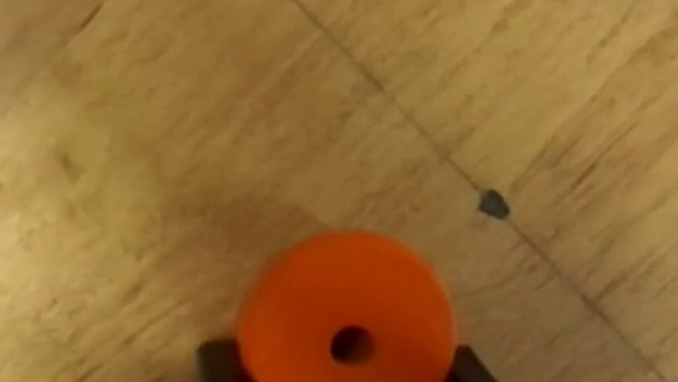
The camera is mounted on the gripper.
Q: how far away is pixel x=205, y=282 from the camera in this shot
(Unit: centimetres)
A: Around 16.3 cm.
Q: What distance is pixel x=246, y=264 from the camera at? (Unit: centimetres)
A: Its depth is about 16.5 cm.
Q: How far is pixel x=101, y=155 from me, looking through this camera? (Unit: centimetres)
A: 15.7 cm, roughly.
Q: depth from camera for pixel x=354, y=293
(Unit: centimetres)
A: Depth: 15.5 cm.
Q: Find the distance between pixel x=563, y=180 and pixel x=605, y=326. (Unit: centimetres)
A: Estimated: 3.0 cm.
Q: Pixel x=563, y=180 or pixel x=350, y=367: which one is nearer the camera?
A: That would be pixel x=350, y=367.
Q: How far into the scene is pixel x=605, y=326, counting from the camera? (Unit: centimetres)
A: 18.2 cm, roughly.
